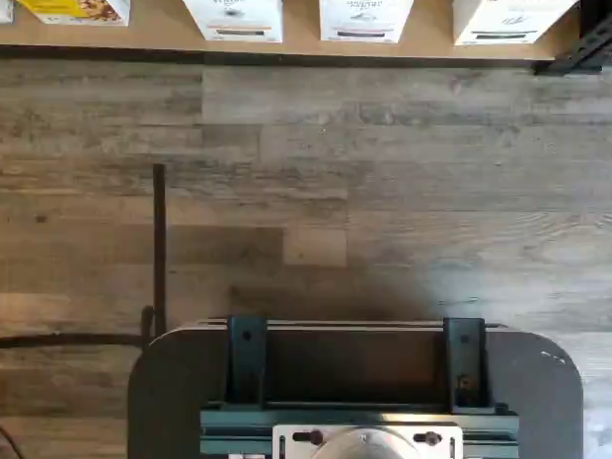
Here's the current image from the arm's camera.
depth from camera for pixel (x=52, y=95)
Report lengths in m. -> 1.016 metres.
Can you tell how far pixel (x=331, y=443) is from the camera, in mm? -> 578 millimetres.
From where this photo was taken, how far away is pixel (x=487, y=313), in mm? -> 982 millimetres.
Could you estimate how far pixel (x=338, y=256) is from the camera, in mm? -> 991 millimetres.
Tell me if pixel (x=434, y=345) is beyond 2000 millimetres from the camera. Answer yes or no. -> No.
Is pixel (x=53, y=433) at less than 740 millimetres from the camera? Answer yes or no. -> No.
